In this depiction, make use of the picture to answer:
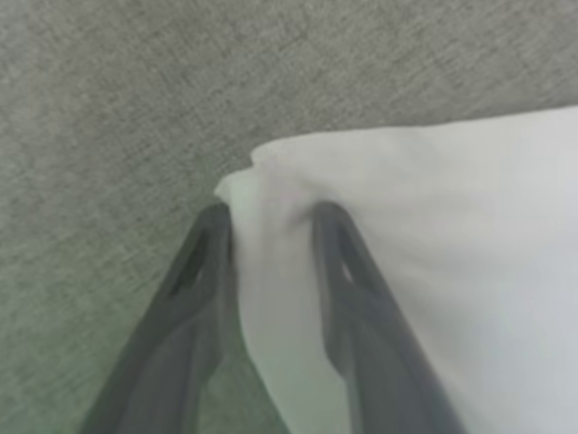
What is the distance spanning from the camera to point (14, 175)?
0.280ft

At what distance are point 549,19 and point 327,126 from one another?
0.143 ft

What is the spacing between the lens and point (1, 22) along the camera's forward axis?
0.08m

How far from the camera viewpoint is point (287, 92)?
0.09 m

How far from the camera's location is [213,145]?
8.8 centimetres

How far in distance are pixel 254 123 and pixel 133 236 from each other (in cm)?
2.8

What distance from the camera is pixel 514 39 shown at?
3.45 inches

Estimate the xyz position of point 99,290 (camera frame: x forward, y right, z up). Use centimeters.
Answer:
(8.7, -3.1, -1.2)

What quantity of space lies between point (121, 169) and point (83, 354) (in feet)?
0.10

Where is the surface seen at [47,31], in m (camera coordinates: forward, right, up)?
(0.084, -0.040, 0.031)

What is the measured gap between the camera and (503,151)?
90 mm

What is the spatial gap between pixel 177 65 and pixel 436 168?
1.91 inches

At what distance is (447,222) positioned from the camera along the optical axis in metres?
0.09

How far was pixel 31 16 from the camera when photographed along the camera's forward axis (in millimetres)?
84

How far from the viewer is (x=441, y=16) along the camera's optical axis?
0.09m

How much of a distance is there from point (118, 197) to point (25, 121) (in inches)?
0.78

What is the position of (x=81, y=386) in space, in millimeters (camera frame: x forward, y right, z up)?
(88, -35, -28)
